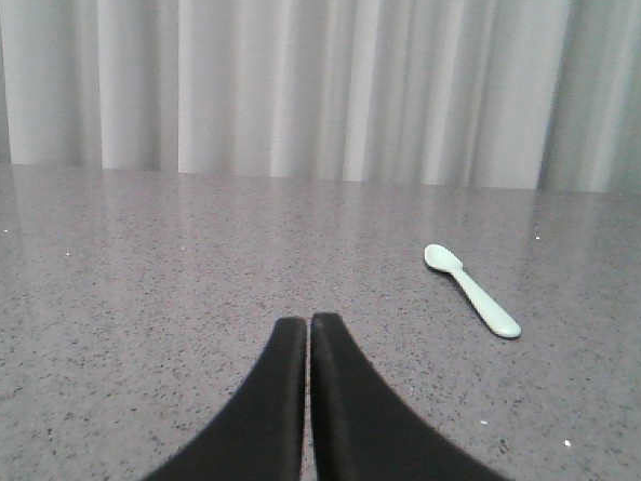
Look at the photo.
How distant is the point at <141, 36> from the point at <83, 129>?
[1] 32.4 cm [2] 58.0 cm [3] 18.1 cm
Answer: 3
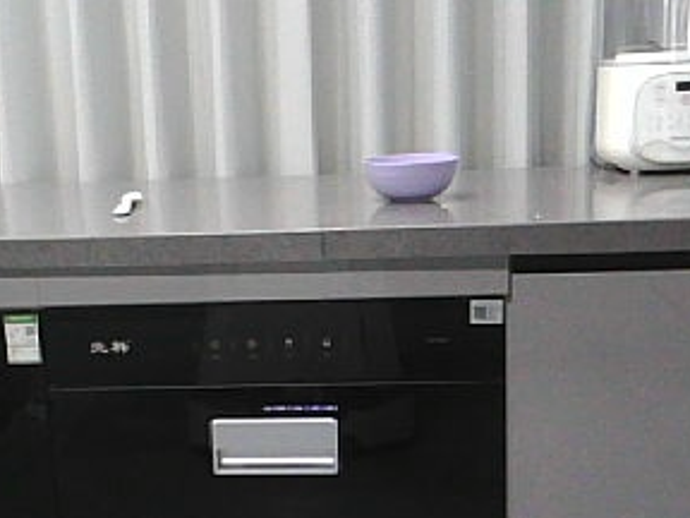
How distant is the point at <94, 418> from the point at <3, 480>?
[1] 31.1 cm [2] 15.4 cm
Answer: 2
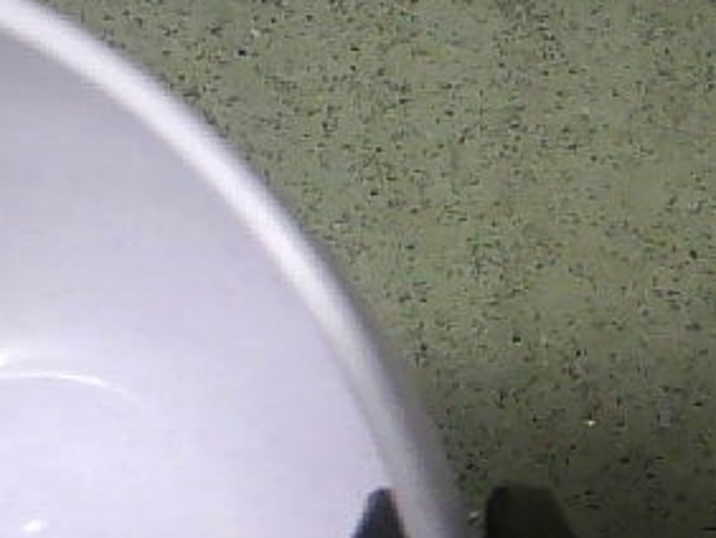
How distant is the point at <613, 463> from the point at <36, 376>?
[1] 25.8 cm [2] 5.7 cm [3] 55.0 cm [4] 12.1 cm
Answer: 1
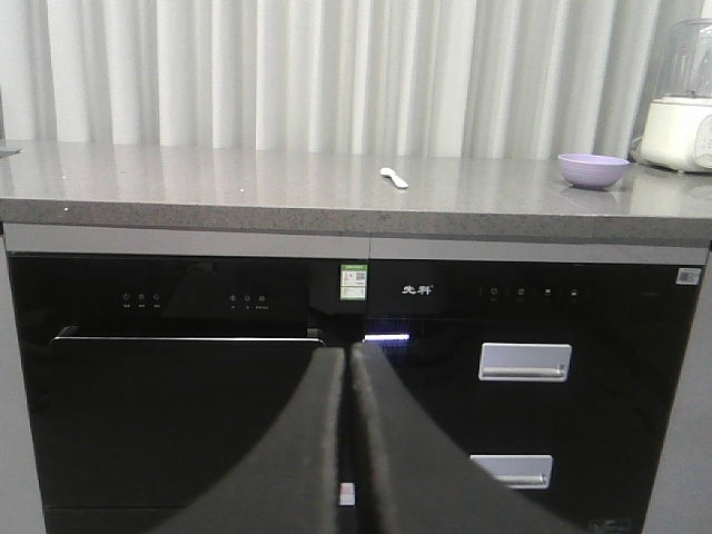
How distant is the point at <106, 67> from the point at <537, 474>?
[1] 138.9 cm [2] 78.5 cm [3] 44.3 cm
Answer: 1
